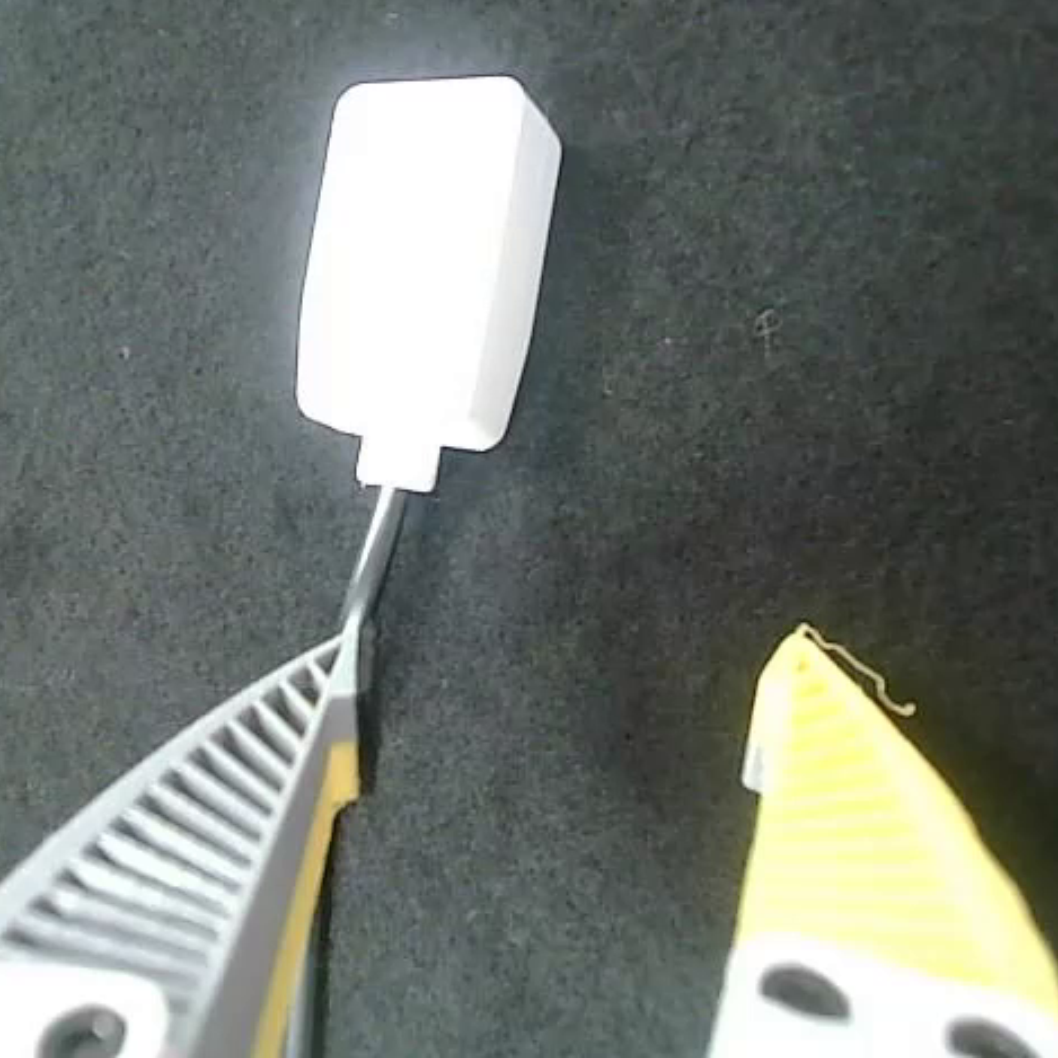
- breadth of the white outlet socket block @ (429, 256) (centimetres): 3.4
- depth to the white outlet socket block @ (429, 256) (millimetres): 142
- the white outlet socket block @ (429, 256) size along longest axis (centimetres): 5.8
